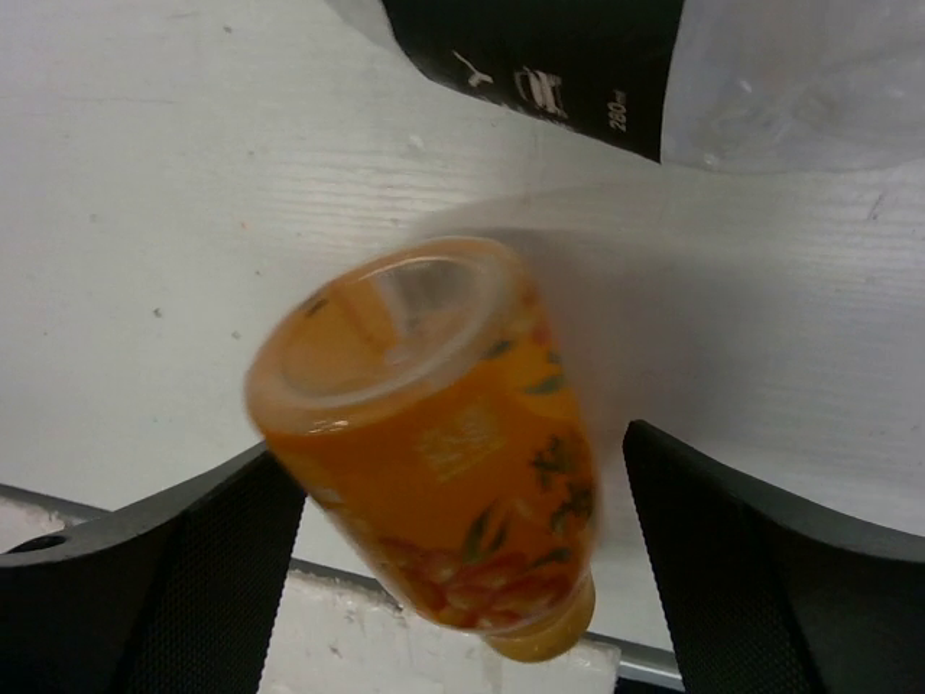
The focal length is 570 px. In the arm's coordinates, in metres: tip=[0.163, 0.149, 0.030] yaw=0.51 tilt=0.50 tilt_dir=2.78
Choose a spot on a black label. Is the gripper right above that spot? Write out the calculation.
Black label: pixel (535, 58)
Where the gripper would land: (468, 424)
Error right in the picture: about 0.023 m
Error up in the picture: about 0.086 m
Picture right, in the arm's axes = (cos(yaw), sin(yaw)) = (cos(0.51), sin(0.51)) = (0.873, 0.488)
Picture up, in the arm's axes = (-sin(yaw), cos(yaw)) = (-0.488, 0.873)
Move = error right * picture right + error up * picture up = 0.023 * (0.873, 0.488) + 0.086 * (-0.488, 0.873) = (-0.022, 0.086) m
Goal = tip + move = (0.163, 0.149) + (-0.022, 0.086) = (0.141, 0.235) m
Length of the move = sqrt((-0.022)^2 + 0.086^2) = 0.089 m
Lined up (within 0.02 m)? 0.089 >= 0.02, so no
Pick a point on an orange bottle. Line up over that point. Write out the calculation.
Orange bottle: pixel (441, 463)
Where the gripper would land: (468, 424)
Error right in the picture: about 0.013 m, after correcting for the viewing angle (in raw pixels, the point is left of the landing spot)
Error up in the picture: about 0.027 m, after correcting for the viewing angle (in raw pixels, the point is below the landing spot)
Picture right, in the arm's axes = (cos(yaw), sin(yaw)) = (cos(0.51), sin(0.51)) = (0.873, 0.488)
Picture up, in the arm's axes = (-sin(yaw), cos(yaw)) = (-0.488, 0.873)
Move = error right * picture right + error up * picture up = 0.013 * (0.873, 0.488) + 0.027 * (-0.488, 0.873) = (-0.002, 0.030) m
Goal = tip + move = (0.163, 0.149) + (-0.002, 0.030) = (0.161, 0.179) m
Length of the move = sqrt((-0.002)^2 + 0.030^2) = 0.030 m
Lined up before moving (within 0.02 m)? 0.030 >= 0.02, so no
